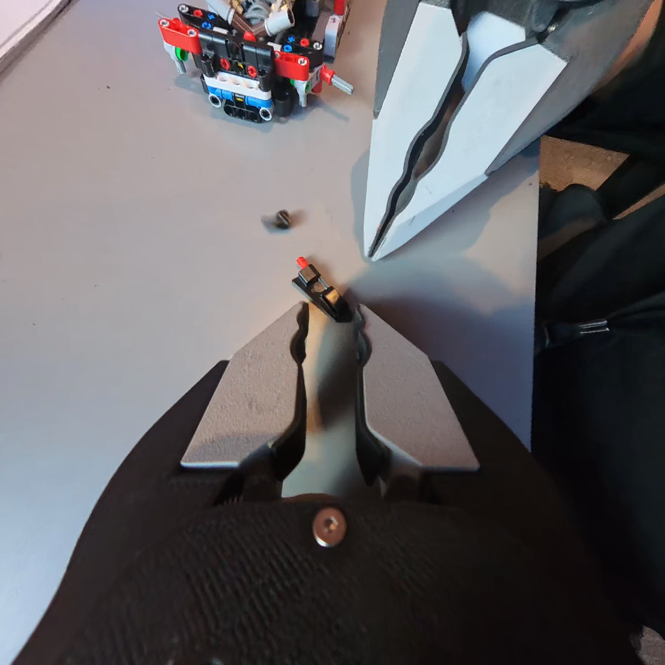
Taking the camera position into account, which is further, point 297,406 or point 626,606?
point 626,606

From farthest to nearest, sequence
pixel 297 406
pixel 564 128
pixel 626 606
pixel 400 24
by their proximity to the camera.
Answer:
pixel 564 128
pixel 626 606
pixel 400 24
pixel 297 406

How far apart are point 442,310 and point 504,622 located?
0.14 meters

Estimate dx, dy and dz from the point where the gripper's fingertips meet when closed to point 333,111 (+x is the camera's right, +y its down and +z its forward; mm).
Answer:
(1, -137, 39)

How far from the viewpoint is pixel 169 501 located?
0.187 ft

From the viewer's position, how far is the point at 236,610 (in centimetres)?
4.1

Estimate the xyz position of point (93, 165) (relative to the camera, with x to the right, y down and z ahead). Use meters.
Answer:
(-0.139, -0.097, 0.162)

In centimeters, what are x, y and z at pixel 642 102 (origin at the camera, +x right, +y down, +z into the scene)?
(22.8, -17.0, 20.5)

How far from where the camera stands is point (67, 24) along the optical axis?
185 mm

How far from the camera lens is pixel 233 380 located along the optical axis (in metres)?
0.09

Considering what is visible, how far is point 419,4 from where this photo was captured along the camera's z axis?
0.11m

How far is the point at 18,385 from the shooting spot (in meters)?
0.13

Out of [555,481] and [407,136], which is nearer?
[407,136]

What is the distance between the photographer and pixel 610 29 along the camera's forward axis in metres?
0.10

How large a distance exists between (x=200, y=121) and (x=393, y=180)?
0.14 metres

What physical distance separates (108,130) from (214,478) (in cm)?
21.8

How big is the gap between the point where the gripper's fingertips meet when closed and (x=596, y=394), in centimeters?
17.7

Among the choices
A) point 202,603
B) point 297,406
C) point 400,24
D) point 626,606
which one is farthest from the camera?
point 626,606

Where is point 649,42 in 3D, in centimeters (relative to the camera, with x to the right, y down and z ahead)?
(19.0, -17.4, 16.8)

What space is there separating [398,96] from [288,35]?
0.10m

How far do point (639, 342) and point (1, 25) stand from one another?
43.4 cm

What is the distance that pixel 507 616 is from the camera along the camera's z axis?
0.133ft

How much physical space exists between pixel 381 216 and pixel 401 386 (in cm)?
9.8

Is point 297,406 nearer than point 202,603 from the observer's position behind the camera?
No

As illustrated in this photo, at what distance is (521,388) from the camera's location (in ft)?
0.52

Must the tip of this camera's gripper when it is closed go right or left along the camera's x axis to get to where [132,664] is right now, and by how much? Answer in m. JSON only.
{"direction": "left", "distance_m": 0.026}

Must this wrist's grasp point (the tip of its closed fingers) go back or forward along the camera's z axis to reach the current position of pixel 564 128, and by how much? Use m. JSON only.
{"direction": "forward", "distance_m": 0.105}
